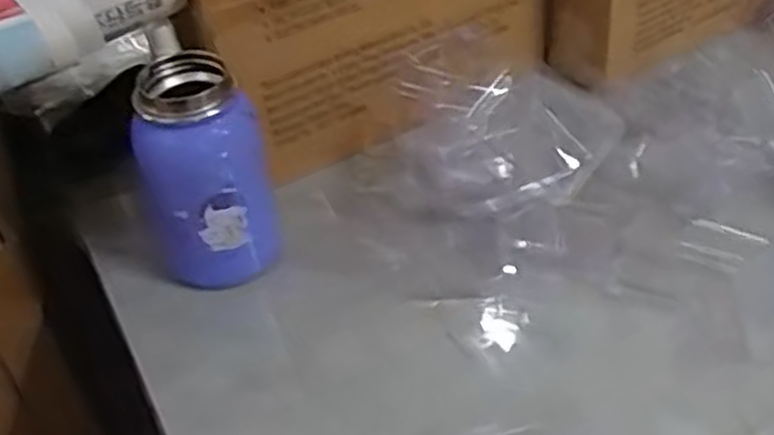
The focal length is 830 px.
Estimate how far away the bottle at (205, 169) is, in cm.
50.8
